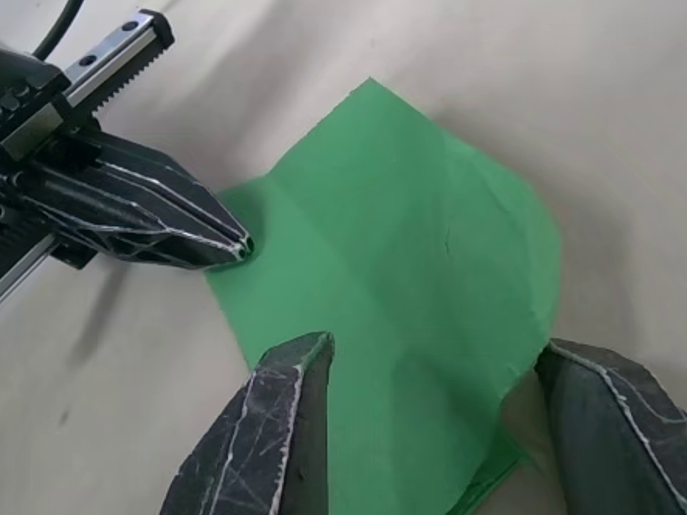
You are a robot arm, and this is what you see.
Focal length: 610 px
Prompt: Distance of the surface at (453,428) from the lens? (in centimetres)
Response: Approximately 9.7 cm.

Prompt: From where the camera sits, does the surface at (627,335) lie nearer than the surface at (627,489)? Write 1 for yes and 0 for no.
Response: 0

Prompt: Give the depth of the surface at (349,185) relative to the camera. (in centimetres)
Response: Approximately 14.9 cm.

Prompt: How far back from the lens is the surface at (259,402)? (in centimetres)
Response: Approximately 7.3 cm.

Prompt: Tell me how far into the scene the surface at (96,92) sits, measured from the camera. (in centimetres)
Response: Approximately 18.9 cm.

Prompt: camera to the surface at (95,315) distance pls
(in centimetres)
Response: Approximately 20.8 cm.

